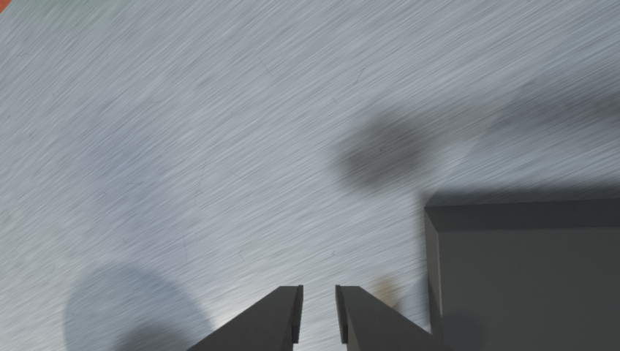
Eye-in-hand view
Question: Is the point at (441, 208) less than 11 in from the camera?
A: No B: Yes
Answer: B

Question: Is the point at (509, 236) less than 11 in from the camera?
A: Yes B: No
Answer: A

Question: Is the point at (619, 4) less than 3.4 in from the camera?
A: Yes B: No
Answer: B

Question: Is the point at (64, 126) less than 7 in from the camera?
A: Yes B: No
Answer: B

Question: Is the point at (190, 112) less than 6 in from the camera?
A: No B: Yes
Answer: A

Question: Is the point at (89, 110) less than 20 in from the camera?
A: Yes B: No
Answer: A

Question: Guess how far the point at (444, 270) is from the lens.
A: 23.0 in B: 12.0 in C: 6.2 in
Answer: C

